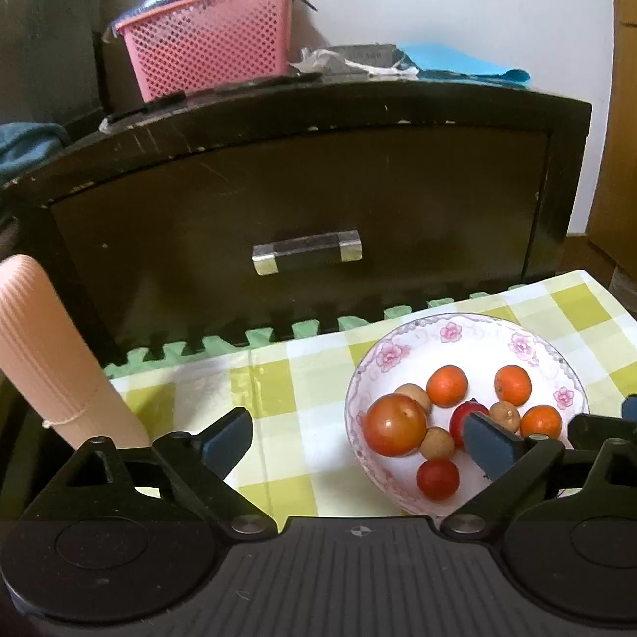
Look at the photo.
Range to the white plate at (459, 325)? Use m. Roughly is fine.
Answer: 0.31
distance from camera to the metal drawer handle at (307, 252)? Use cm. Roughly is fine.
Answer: 29
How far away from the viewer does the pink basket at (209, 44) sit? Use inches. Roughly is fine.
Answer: 13
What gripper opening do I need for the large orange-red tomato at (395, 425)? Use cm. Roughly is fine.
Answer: 4
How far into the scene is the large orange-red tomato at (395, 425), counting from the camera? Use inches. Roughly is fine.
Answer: 9
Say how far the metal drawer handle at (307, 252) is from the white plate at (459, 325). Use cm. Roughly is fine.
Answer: 14
